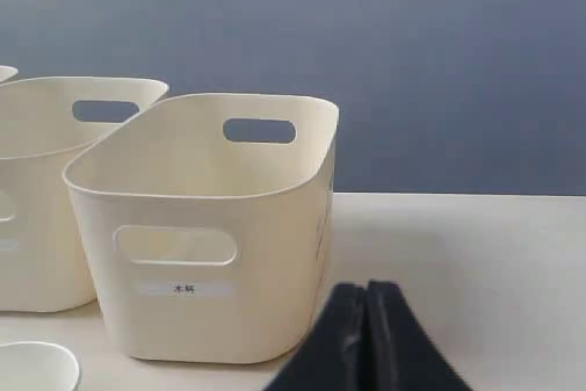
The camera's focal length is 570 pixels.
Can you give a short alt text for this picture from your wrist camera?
Cream-coloured plastic bins stand on a pale surface in front of a grey-blue background, with a dark gripper at the bottom edge.
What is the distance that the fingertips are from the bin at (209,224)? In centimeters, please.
26.2 cm
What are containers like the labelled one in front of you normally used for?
They are normally used for storing, sorting and carrying small items.
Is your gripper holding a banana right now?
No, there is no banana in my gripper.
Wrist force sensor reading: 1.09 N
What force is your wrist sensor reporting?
1.09 N
